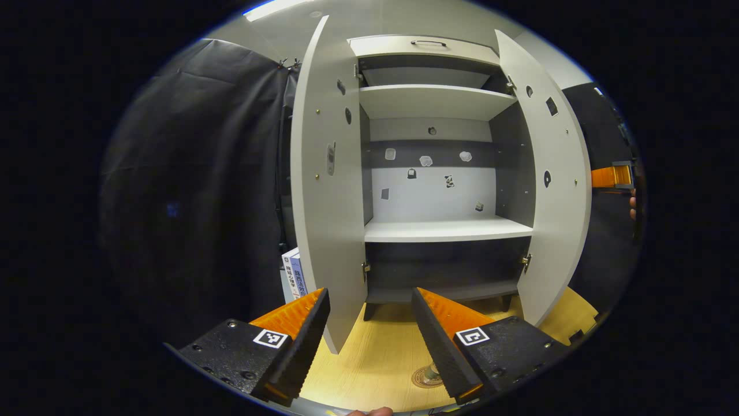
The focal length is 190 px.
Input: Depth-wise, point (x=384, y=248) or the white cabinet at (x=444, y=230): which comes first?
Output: The white cabinet at (x=444, y=230).
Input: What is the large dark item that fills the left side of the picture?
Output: It is a black sheet or curtain that hangs down.
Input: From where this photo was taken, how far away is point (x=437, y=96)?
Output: About 428 millimeters.
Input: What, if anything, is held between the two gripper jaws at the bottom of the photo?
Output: Nothing
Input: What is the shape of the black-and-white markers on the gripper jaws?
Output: The markers are square.
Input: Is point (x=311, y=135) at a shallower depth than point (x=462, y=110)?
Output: Yes.
